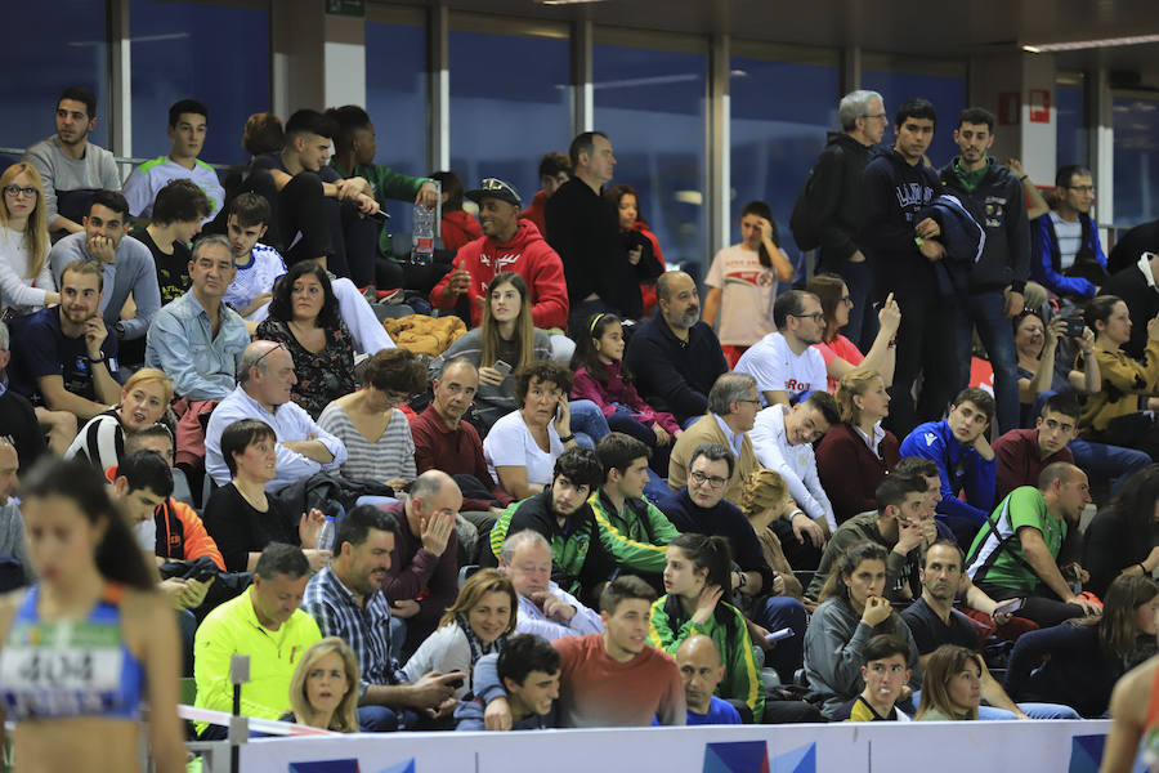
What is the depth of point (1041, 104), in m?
34.281
